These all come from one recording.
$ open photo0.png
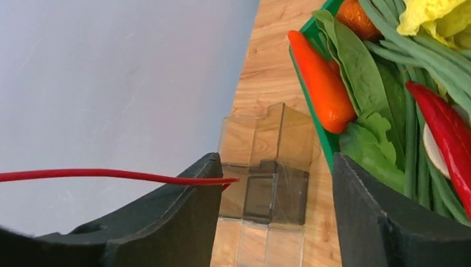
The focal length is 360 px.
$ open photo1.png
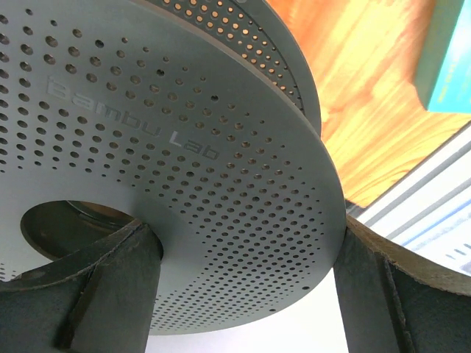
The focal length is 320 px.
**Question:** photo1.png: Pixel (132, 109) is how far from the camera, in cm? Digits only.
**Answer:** 8.2

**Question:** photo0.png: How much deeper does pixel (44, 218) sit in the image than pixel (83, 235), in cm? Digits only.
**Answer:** 56.9

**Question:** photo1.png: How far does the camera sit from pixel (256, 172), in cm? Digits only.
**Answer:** 9.5

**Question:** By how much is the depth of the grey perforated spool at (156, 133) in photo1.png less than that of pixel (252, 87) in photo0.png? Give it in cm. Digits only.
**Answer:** 59.3

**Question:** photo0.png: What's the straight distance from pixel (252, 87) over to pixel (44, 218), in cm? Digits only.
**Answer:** 42.3

